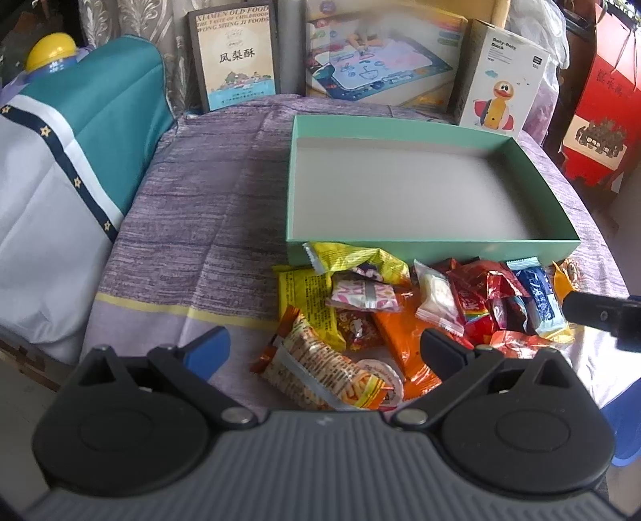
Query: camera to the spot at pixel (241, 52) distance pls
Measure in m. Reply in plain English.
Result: Around 0.451 m.
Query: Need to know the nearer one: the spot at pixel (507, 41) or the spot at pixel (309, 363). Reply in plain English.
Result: The spot at pixel (309, 363) is closer to the camera.
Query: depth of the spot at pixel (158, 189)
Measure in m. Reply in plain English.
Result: 0.388 m.
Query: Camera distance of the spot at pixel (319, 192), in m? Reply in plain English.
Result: Its depth is about 0.380 m.
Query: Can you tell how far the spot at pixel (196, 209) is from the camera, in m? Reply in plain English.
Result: That's 0.361 m.
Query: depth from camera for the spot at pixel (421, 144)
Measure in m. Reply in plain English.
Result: About 0.436 m from the camera.
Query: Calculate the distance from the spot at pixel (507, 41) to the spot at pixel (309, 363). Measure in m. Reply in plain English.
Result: The distance is about 0.576 m.
